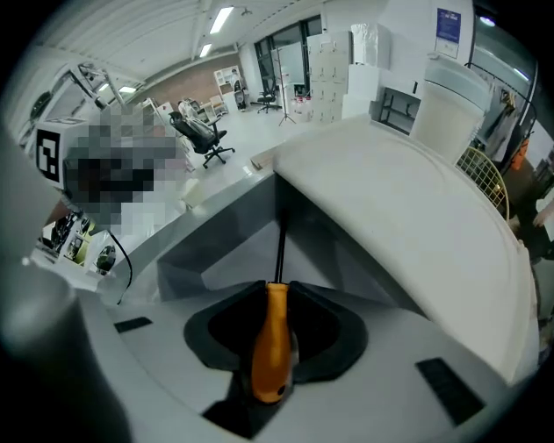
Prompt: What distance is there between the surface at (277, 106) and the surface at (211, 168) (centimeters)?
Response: Best guess: 327.9cm.

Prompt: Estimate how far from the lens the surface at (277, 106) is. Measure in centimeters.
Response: Estimated at 341.9cm.

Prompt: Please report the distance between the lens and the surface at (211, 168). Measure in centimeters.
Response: Maybe 200.9cm.

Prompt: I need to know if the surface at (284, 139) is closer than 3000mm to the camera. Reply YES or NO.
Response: YES.

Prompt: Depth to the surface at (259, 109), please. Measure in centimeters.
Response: Approximately 374.8cm.

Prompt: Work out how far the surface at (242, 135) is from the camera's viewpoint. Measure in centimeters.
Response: Somewhere near 258.3cm.

